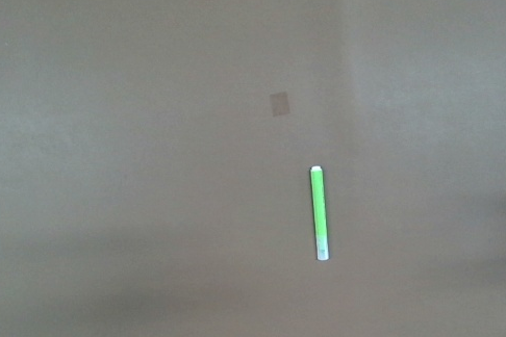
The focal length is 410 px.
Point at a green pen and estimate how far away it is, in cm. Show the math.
Pixel: (319, 213)
Endpoints: (316, 165), (323, 260)
Apparent size = √((323 - 316)² + (260 - 165)²) = 95 px
True size ≈ 13.5 cm
Distance from the camera = focal length · true size / apparent size = 410 · 13.5 / 95 = 58.3 cm
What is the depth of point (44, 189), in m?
0.56
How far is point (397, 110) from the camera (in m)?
0.55
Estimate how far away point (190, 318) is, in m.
0.60
